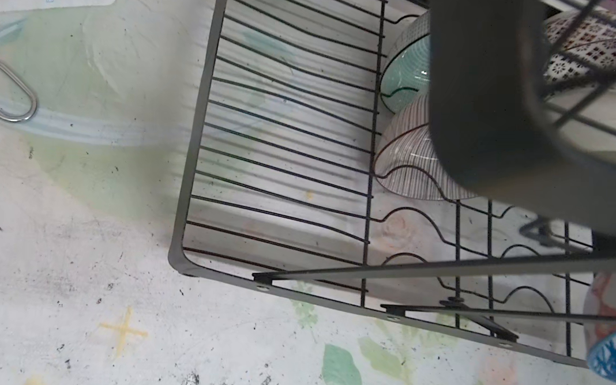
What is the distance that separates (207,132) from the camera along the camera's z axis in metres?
0.301

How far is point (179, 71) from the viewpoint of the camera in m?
0.300

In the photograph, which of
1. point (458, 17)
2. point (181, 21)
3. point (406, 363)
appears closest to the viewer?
point (458, 17)

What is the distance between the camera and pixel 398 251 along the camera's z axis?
0.369 m

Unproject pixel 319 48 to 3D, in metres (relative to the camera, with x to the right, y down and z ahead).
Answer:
(0.005, -0.122, 0.371)

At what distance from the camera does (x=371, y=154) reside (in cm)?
37.2

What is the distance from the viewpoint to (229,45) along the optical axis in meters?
0.325

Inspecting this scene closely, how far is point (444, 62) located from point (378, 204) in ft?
0.975

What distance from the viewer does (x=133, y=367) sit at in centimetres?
23.9

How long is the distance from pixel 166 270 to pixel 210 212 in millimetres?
53

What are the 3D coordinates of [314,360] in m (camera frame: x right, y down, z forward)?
(0.002, 0.122, 0.308)

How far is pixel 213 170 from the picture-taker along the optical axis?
0.297 m

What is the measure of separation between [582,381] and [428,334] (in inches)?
7.13

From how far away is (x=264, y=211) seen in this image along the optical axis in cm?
29.1

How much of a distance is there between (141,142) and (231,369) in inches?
6.71

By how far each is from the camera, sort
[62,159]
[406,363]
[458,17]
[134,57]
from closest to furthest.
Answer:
[458,17] → [62,159] → [134,57] → [406,363]

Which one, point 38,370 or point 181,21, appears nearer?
point 38,370

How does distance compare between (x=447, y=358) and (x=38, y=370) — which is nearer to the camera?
(x=38, y=370)

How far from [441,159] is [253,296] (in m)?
0.240

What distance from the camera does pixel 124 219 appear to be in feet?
0.837

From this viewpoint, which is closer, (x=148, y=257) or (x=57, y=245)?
(x=57, y=245)

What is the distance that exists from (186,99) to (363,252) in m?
0.187

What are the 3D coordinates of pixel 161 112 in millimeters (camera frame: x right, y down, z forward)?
(-114, -58, 286)
